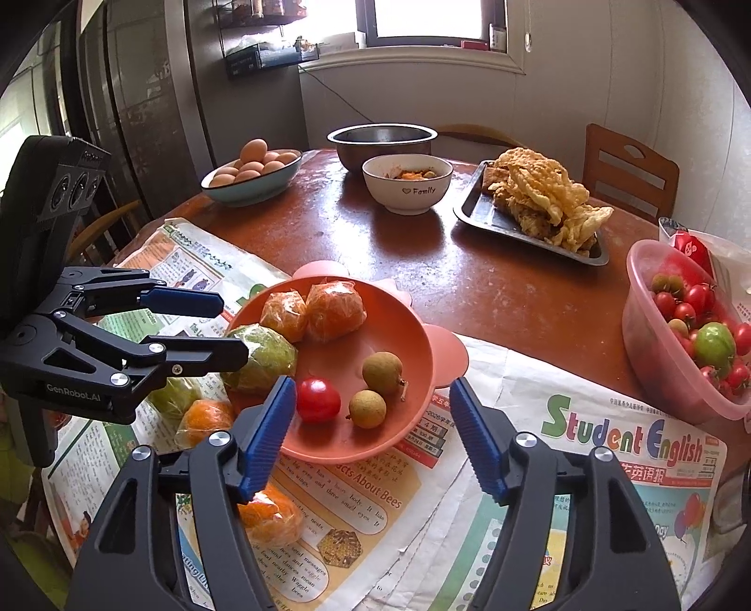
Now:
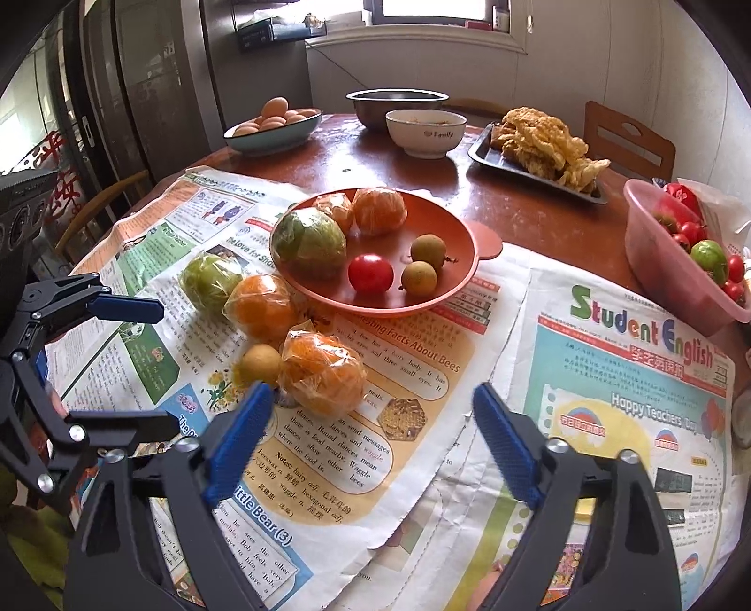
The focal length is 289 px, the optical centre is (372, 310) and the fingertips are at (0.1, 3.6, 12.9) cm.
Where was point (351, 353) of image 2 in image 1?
[285, 504]
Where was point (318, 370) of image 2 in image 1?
[251, 523]
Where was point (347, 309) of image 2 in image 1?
[287, 452]
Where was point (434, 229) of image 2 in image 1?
[394, 334]
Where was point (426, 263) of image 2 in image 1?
[375, 393]
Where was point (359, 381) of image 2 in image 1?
[289, 531]
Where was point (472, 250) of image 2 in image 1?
[430, 374]
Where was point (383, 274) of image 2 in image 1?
[329, 404]
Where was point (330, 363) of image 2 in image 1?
[261, 519]
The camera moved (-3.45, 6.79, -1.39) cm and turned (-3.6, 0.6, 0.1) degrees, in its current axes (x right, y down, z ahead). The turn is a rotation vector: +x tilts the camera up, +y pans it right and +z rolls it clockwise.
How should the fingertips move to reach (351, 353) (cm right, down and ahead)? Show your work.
In image 1: (285, 504)
Lens distortion: too large to triangulate
Depth by eye ~ 12.7 cm
Right of the camera = (x - centre x) * depth / focal length = (351 - 372) * 12.7 / 289 = -0.9 cm
Down from the camera = (y - centre y) * depth / focal length = (353 - 310) * 12.7 / 289 = 1.9 cm
From the fingertips = (right, down, depth) - fingertips = (-0.9, 1.9, 12.7) - (0.1, 3.6, 12.9) = (-1.0, -1.7, -0.2) cm
Is that point where the fingertips would close? maybe
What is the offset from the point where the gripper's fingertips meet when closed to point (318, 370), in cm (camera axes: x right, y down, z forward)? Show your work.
In image 1: (251, 523)
Lens distortion: too large to triangulate
Depth by eye ~ 11.7 cm
Right of the camera = (x - centre x) * depth / focal length = (318 - 372) * 11.7 / 289 = -2.2 cm
Down from the camera = (y - centre y) * depth / focal length = (370 - 310) * 11.7 / 289 = 2.4 cm
From the fingertips = (right, down, depth) - fingertips = (-2.2, 2.4, 11.7) - (0.1, 3.6, 12.9) = (-2.3, -1.2, -1.2) cm
Is that point where the fingertips would close? maybe
